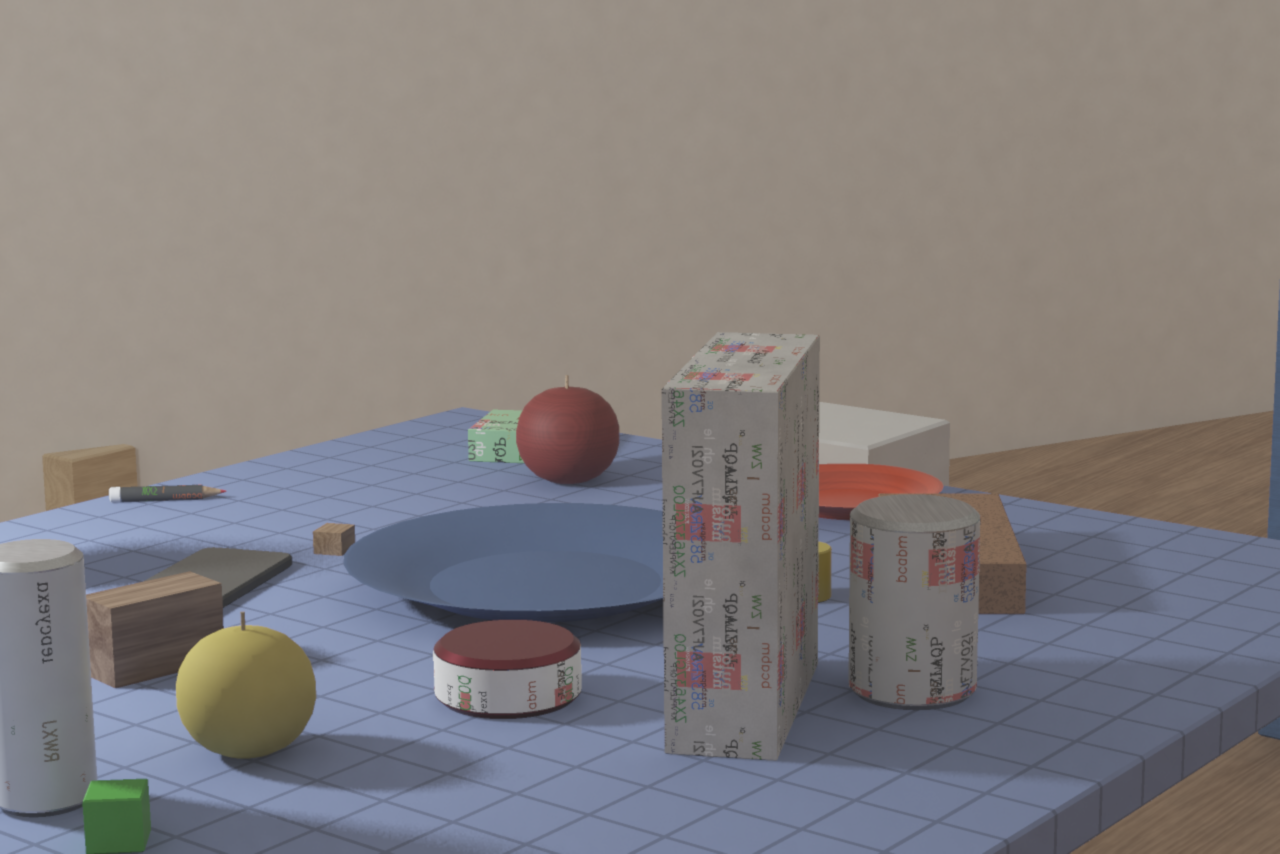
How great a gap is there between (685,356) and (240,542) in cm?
289.6

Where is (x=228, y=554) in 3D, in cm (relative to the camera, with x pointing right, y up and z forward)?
(-28.7, -8.9, 166.3)

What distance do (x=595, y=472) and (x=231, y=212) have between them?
2347mm

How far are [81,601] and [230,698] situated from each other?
0.329ft

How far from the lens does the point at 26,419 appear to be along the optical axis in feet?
13.039

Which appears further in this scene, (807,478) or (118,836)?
(807,478)

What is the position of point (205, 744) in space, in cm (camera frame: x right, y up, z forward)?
(-23.2, -16.9, 127.2)

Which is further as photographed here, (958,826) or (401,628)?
(401,628)

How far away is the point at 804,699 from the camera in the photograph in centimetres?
137.4

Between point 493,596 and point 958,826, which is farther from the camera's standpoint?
point 493,596

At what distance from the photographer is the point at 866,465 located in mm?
1868

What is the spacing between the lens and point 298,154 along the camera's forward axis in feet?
13.533

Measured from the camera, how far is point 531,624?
1.404 m

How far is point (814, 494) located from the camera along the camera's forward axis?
54.81 inches

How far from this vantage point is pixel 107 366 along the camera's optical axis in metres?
4.026

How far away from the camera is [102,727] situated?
134.0 cm

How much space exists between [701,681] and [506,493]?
607 mm
